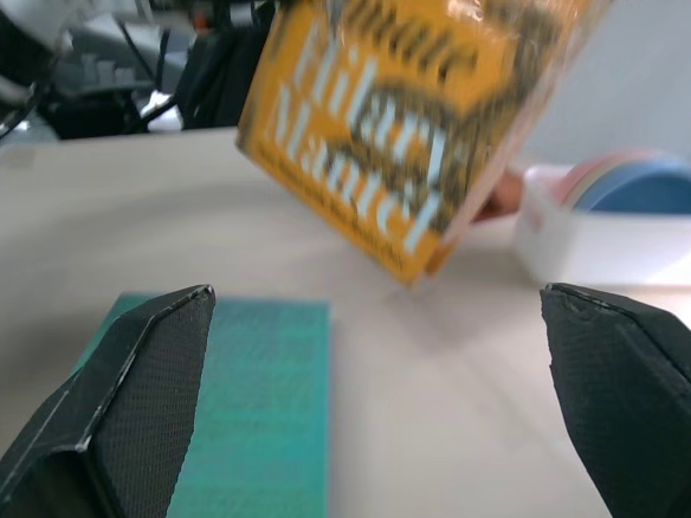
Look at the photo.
the camera and pixel [556, 331] more than 19 cm apart? Yes or no? Answer: No.
What depth would a depth sensor at the camera report for pixel [645, 447]? Answer: 6.9 cm.
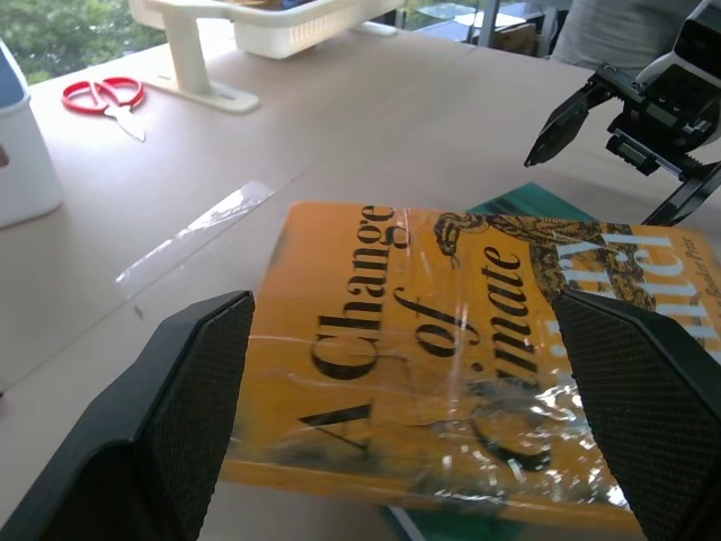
the camera and pixel [58, 358] more than 10 cm apart? Yes or no? Answer: Yes.
What depth would a depth sensor at the camera report for pixel [232, 150]? Answer: 42.2 cm.
